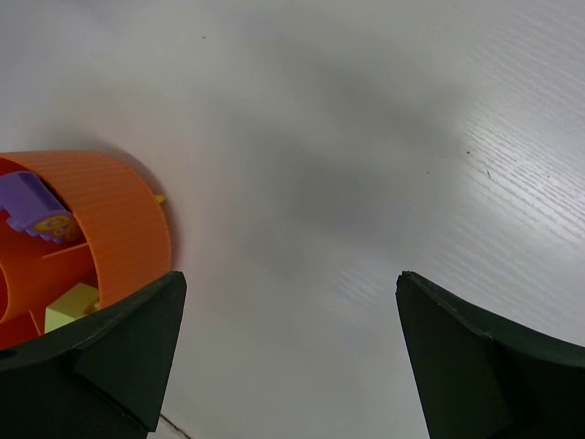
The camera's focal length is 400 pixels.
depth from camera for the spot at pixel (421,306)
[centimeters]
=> 12.0 cm
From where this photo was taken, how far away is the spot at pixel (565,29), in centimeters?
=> 21.1 cm
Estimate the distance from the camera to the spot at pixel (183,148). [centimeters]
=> 30.4 cm
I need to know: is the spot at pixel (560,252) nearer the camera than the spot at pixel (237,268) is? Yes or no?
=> Yes
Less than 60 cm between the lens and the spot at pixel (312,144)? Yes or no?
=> Yes
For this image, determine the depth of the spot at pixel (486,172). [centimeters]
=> 23.9 cm
